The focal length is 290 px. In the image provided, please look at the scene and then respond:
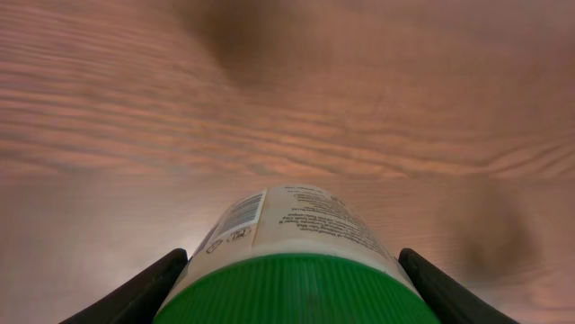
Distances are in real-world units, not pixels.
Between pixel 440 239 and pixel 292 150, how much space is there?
0.244m

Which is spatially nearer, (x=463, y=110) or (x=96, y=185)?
(x=96, y=185)

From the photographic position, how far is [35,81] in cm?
24.7

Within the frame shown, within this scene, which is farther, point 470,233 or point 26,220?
point 470,233

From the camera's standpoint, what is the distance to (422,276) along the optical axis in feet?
0.245

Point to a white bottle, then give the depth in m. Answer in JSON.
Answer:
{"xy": [305, 220], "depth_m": 0.086}

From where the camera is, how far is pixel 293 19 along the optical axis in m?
0.313

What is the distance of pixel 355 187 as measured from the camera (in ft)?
1.141

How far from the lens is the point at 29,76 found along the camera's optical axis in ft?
0.806

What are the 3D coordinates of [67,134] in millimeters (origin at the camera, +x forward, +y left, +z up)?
(256, 197, 25)

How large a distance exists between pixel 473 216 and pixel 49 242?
497mm

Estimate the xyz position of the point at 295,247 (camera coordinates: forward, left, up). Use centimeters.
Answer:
(7.3, -0.1, -2.1)

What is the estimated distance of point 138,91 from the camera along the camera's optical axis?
0.272m

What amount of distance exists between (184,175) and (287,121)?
0.394 feet

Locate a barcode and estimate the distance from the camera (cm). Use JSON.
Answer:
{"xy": [235, 219], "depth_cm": 9.5}

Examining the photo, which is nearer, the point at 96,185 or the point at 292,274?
the point at 292,274

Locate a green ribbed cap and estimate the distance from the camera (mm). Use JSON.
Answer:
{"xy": [296, 292], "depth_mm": 61}

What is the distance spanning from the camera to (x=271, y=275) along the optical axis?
65 mm

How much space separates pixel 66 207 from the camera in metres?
0.259
